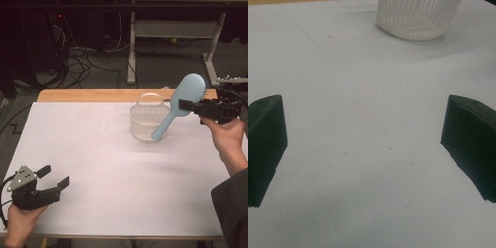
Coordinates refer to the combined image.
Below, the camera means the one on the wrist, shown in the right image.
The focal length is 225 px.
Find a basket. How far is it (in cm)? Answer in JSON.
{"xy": [415, 20], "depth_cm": 32.7}
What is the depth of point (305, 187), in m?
0.160
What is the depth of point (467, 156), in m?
0.094
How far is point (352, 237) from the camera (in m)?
0.142
